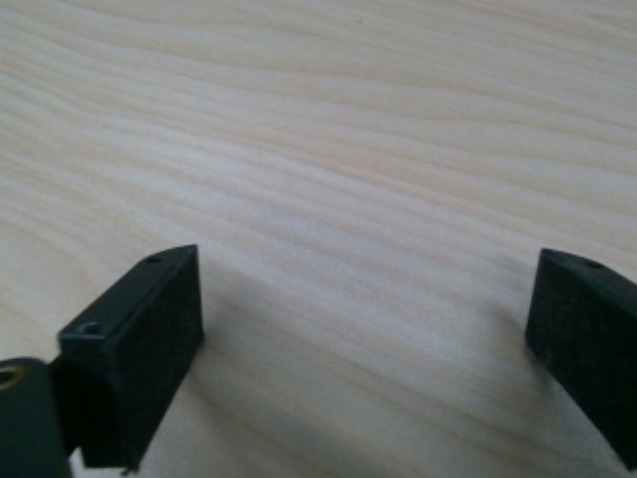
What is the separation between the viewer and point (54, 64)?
0.491 feet

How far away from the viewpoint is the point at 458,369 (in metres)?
0.098

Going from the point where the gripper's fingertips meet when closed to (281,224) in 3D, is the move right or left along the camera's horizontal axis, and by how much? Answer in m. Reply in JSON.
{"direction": "left", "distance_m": 0.020}

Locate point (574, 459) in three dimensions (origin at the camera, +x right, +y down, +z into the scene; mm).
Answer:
(53, 46, 89)

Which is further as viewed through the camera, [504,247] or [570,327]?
[504,247]

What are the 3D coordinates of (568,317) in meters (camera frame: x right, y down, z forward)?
(0.044, 0.014, 0.076)

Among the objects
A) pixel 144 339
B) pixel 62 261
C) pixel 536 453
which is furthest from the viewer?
pixel 62 261

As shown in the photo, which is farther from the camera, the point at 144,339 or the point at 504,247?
the point at 504,247

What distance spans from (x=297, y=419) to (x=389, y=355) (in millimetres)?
25

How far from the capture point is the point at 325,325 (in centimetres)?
10.3

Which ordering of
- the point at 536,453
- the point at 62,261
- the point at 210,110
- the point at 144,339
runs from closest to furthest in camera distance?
the point at 144,339 → the point at 536,453 → the point at 62,261 → the point at 210,110

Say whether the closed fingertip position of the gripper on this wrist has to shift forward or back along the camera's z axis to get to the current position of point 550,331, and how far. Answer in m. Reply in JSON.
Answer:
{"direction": "back", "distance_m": 0.032}

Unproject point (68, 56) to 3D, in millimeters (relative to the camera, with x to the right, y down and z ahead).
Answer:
(-88, -64, 152)

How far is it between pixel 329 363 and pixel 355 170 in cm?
5.6

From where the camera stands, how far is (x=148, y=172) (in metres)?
0.126

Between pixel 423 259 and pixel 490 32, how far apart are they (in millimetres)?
100

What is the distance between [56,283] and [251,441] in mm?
63

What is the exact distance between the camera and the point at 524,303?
0.105 meters

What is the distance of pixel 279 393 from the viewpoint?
9.6 centimetres

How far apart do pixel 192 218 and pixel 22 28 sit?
111 millimetres

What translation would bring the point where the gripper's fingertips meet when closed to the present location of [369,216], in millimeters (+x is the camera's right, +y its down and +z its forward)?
(4, -13, 6)

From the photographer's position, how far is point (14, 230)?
117 millimetres

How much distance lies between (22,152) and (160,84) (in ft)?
0.153

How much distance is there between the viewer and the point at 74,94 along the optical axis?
5.60 inches

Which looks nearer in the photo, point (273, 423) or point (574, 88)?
point (273, 423)

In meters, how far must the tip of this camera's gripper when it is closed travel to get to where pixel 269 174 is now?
0.037

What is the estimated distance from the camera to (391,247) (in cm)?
11.3
